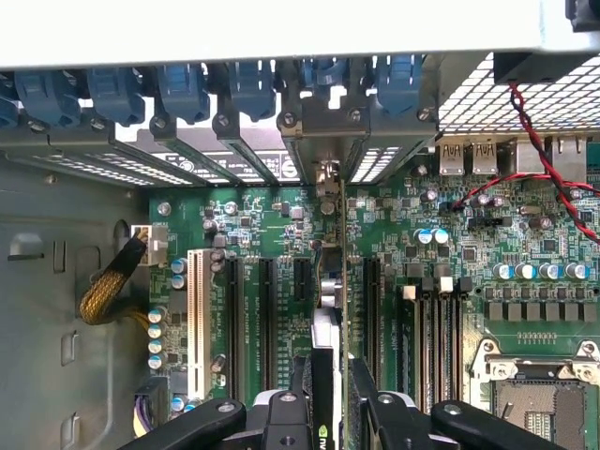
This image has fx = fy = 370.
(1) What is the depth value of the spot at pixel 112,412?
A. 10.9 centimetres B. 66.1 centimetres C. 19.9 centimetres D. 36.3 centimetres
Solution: C
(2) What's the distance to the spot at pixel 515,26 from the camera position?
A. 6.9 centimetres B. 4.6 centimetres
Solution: A
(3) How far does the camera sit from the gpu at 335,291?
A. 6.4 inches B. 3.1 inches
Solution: A
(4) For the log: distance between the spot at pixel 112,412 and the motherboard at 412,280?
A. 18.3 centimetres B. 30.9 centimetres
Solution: A
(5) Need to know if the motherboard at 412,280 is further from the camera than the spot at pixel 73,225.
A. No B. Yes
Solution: B
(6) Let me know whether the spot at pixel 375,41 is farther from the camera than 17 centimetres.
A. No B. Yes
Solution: A
